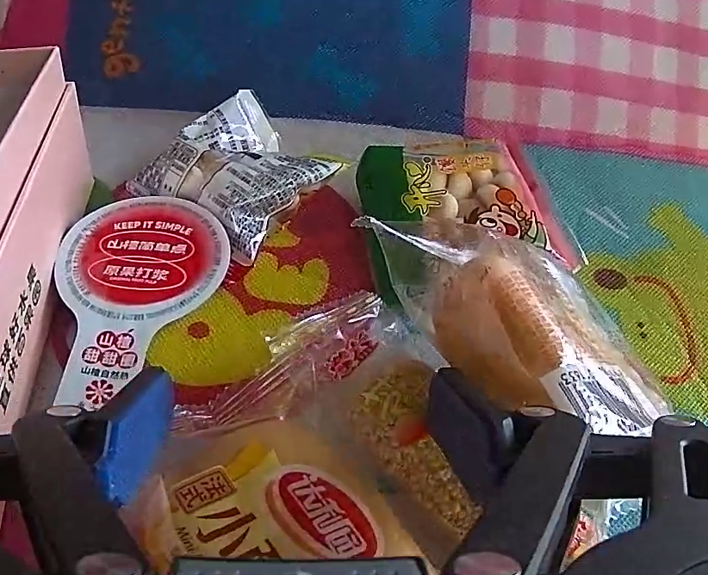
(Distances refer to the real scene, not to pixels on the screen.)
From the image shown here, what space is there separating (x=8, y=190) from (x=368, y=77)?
0.171 m

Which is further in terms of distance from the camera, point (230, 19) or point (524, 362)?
point (230, 19)

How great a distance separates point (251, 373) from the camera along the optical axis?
20.2 cm

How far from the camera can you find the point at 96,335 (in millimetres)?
188

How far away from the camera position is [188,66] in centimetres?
28.4

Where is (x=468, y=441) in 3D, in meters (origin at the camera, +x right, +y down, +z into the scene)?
(0.020, 0.026, 0.106)

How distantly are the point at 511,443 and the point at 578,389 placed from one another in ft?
0.198

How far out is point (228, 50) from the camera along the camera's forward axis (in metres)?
0.282

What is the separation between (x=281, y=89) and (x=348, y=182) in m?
0.059

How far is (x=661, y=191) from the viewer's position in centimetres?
26.6

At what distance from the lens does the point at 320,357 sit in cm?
18.8

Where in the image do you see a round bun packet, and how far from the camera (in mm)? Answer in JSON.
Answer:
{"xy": [291, 517], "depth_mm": 132}

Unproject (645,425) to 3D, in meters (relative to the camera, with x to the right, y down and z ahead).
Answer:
(0.073, 0.036, 0.148)

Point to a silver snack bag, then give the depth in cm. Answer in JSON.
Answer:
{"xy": [231, 164], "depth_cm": 23.5}

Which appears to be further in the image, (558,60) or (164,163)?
(558,60)

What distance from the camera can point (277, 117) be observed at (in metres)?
0.286

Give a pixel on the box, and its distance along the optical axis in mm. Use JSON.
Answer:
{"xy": [7, 285], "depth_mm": 160}

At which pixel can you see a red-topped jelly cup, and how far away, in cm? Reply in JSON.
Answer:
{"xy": [145, 268], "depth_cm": 20.6}

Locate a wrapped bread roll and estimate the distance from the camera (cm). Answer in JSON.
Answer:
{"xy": [515, 319], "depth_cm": 16.1}

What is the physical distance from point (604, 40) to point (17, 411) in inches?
11.25

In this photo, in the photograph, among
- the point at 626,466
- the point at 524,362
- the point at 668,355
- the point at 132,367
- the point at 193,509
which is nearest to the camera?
the point at 626,466

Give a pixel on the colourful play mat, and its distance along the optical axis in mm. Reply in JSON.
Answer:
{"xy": [636, 9], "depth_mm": 270}

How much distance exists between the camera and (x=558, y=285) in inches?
6.88
